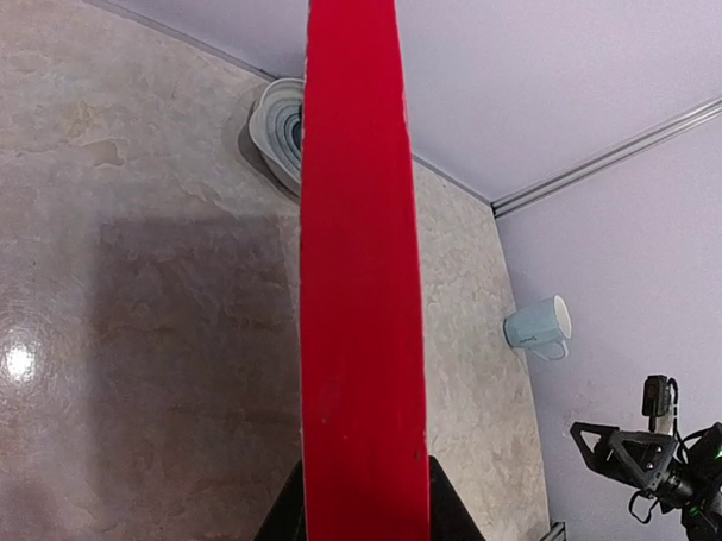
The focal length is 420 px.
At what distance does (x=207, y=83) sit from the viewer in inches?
16.80

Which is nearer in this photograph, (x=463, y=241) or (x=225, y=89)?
(x=225, y=89)

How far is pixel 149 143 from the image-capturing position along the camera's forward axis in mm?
351

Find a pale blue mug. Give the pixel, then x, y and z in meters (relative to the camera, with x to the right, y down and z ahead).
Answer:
[538, 326], at (0.312, 0.099, 0.692)

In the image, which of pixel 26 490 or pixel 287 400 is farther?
pixel 287 400

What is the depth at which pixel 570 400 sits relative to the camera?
770 mm

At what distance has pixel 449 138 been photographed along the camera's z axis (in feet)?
2.33

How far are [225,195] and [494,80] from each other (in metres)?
0.45

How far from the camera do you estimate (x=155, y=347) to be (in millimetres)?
300

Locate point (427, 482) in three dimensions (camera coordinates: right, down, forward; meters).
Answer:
(0.011, 0.037, 0.066)

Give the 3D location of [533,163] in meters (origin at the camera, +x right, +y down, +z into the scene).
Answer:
(0.360, -0.223, 0.810)

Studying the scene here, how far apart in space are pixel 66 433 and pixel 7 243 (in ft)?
0.47

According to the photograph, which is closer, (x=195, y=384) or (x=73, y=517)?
(x=73, y=517)

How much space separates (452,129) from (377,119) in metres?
0.66

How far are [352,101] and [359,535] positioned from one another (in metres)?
0.09

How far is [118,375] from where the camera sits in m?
0.27

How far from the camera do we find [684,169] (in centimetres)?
66.9

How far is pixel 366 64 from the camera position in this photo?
8.9 cm
